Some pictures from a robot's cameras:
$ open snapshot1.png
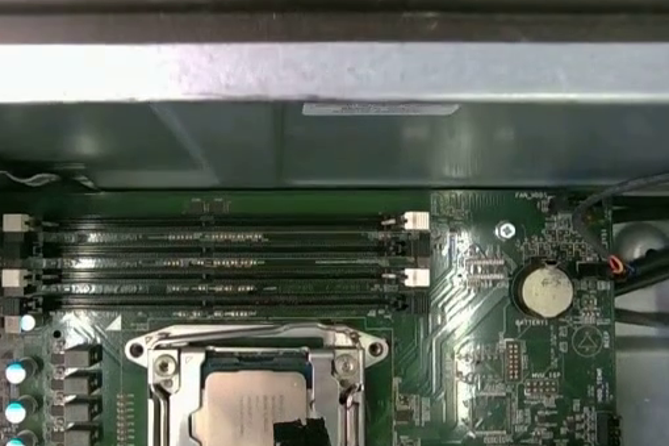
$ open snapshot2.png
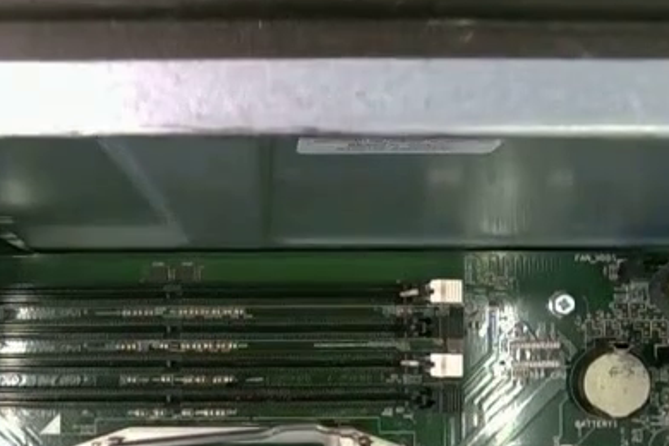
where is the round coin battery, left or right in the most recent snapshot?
right
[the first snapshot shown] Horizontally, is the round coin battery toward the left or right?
right
